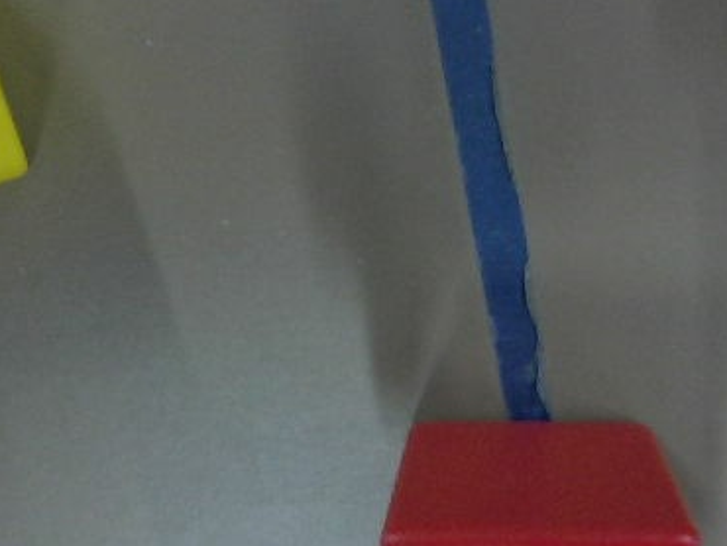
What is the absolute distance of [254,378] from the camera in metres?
0.189

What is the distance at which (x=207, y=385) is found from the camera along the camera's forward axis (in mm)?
191

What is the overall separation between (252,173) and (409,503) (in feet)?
0.232

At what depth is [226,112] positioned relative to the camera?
7.03 inches

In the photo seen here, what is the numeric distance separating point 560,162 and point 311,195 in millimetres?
48

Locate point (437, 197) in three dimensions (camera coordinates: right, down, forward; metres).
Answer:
(0.014, -0.014, 0.176)

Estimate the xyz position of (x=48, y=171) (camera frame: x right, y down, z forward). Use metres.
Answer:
(-0.060, -0.019, 0.185)

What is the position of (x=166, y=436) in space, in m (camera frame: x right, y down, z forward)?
(-0.041, 0.034, 0.195)

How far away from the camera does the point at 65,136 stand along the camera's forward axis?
183mm

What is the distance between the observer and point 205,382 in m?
0.191

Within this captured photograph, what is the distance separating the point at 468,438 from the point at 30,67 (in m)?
0.108

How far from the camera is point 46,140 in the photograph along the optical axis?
184mm

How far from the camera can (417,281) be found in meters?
0.180

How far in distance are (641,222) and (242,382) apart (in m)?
0.086

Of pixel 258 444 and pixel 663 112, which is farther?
pixel 258 444

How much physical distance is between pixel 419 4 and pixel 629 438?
9.0cm

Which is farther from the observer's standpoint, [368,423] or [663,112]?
[368,423]

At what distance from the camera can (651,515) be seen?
14.1cm

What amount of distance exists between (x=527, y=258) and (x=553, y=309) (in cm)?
1.1

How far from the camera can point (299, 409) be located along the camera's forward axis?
0.621 ft
